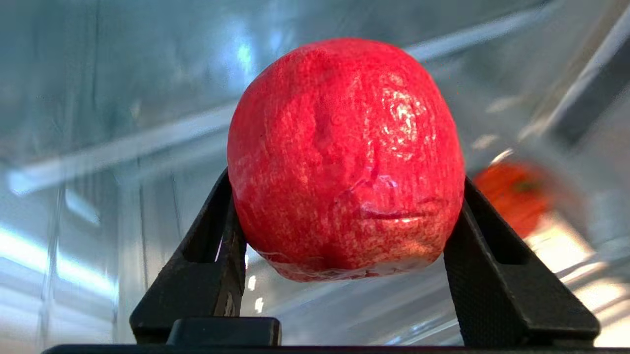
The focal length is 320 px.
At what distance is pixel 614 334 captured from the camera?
0.30m

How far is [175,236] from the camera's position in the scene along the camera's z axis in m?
0.36

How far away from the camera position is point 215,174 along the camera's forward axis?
359 millimetres

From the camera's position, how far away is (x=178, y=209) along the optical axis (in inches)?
13.93

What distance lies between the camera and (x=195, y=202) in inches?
14.15

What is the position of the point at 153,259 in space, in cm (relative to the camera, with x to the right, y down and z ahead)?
(-17.6, 9.0, 34.7)

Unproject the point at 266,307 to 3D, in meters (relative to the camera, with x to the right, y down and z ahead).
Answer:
(-0.055, 0.147, 0.359)

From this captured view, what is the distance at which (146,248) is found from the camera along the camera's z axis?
0.35 meters

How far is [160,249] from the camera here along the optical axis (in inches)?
13.75

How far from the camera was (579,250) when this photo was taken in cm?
33.3

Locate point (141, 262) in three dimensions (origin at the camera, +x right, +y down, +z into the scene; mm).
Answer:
(-189, 94, 347)

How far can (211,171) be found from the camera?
35.7 cm
